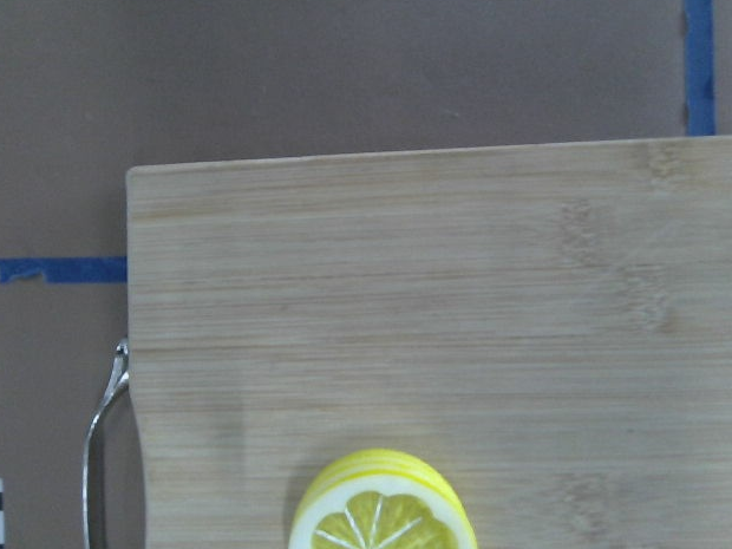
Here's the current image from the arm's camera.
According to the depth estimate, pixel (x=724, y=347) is 185 mm from the camera.
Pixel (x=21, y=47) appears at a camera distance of 215 mm.
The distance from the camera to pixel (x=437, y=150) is 194 mm.
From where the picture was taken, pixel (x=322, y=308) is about 193 mm away.
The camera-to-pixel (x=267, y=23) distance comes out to 208 mm.
